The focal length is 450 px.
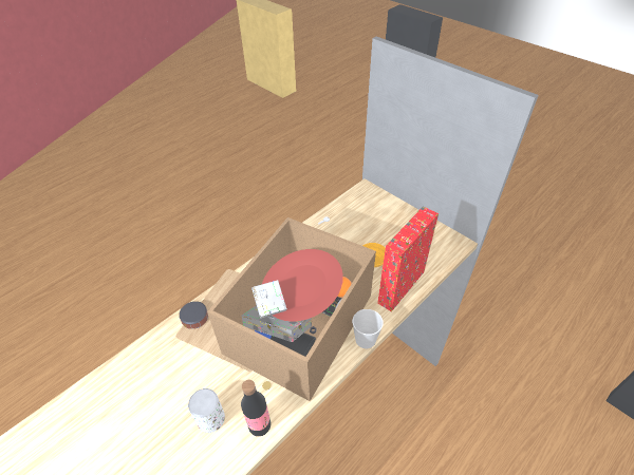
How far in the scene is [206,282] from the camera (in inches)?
104.54

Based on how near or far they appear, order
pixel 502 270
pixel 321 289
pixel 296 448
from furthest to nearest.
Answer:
pixel 502 270
pixel 296 448
pixel 321 289

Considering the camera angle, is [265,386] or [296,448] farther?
[296,448]

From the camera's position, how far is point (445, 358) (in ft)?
7.526

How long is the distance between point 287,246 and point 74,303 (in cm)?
174.4

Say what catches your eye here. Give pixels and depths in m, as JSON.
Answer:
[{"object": "box", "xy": [268, 299], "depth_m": 1.218}, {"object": "can", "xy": [193, 315], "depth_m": 1.377}]

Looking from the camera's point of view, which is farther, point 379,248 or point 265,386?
point 379,248

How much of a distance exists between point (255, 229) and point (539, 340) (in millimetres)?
1779

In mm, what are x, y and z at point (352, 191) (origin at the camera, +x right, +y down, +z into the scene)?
(143, -185, 1815)

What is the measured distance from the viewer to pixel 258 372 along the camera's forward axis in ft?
4.165

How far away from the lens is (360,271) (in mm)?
1247

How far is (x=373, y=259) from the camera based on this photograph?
1305 millimetres

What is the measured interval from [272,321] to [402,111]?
83.7 cm

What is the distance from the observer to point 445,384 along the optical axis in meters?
2.197

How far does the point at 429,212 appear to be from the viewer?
52.13 inches

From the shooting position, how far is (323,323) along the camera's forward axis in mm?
1386

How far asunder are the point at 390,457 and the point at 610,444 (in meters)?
0.976

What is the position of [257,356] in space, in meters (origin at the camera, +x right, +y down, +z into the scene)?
(-0.159, 0.317, 1.193)
